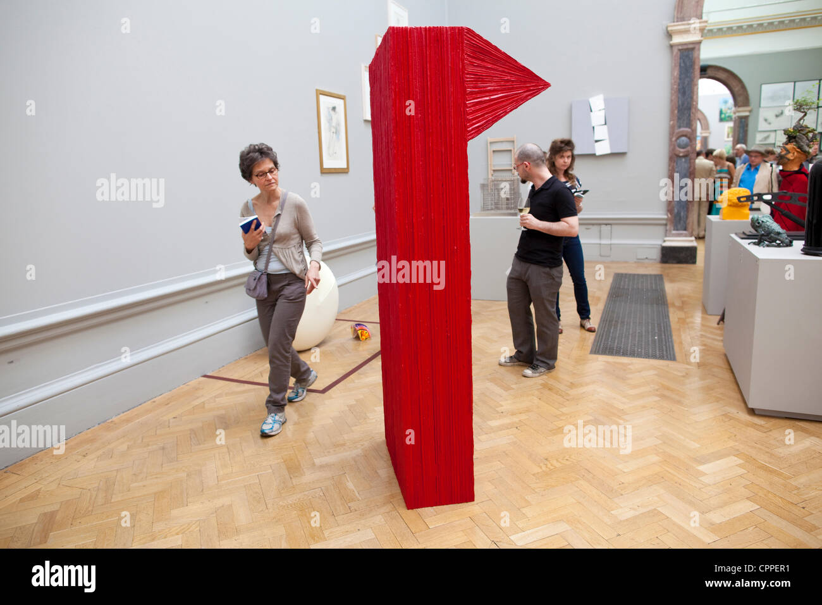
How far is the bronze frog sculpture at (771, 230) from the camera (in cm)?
367.0
